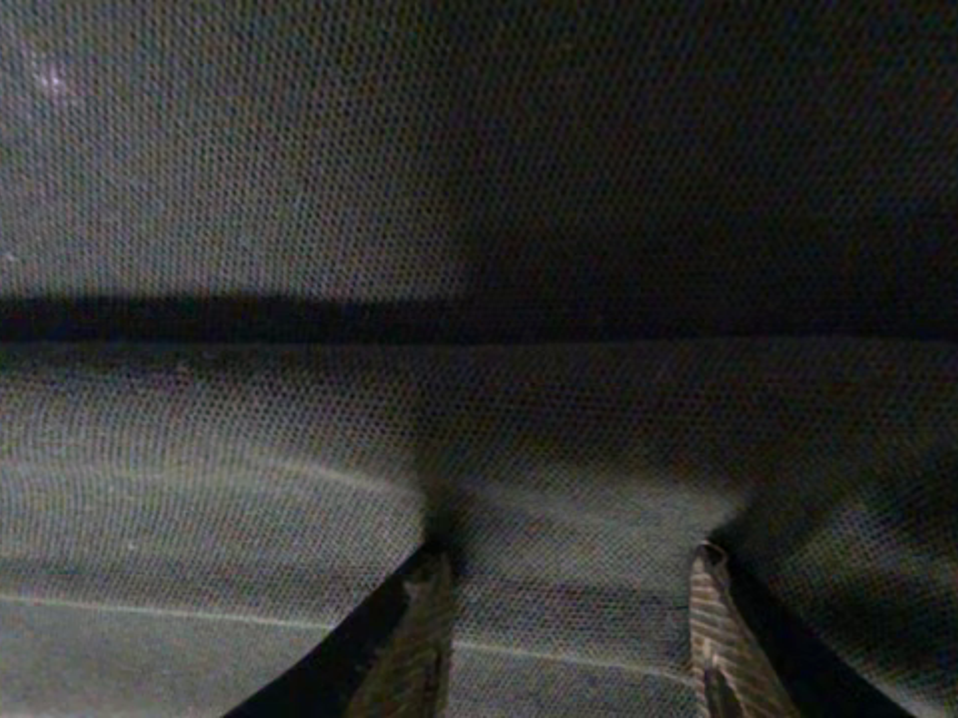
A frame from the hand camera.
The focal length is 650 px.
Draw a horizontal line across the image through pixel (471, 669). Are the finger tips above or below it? Above.
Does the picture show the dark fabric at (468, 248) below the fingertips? No.
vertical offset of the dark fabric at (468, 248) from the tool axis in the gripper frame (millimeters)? Up by 50 millimeters.
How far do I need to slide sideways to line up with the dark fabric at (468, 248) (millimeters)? Left by 12 millimeters.
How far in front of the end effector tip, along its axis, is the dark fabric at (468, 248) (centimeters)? Around 0.5 centimeters.
